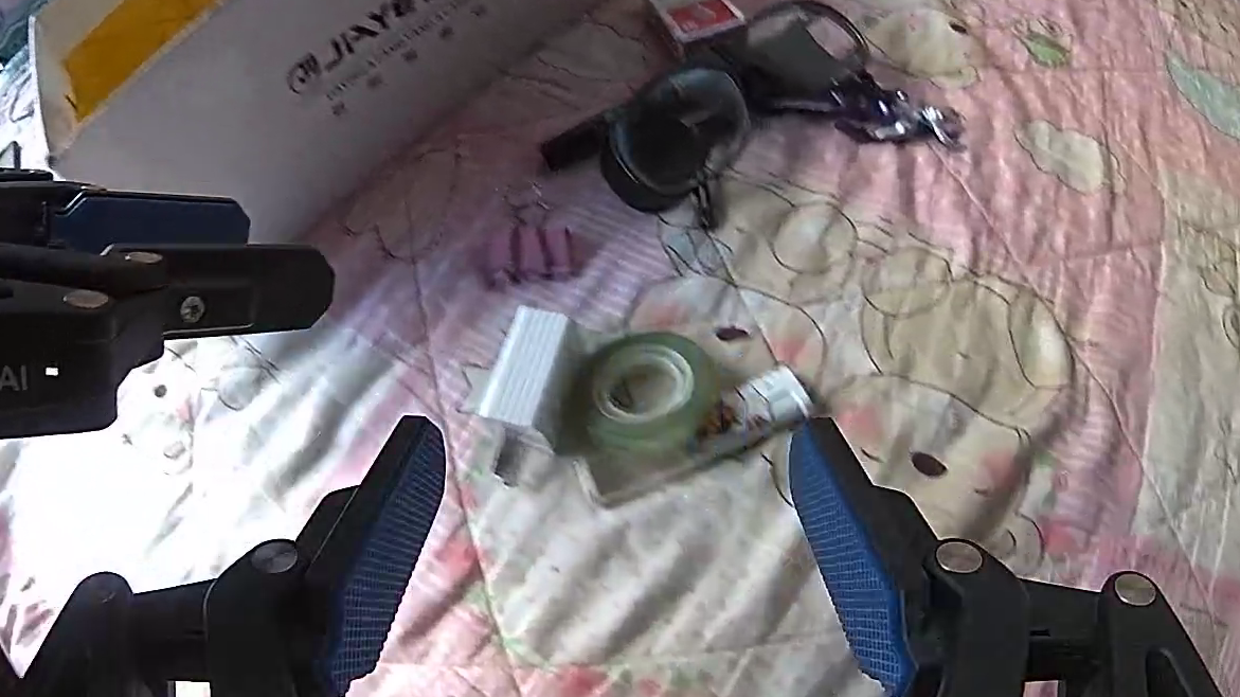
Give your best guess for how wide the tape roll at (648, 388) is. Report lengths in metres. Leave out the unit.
0.05
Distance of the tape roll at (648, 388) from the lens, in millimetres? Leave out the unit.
227
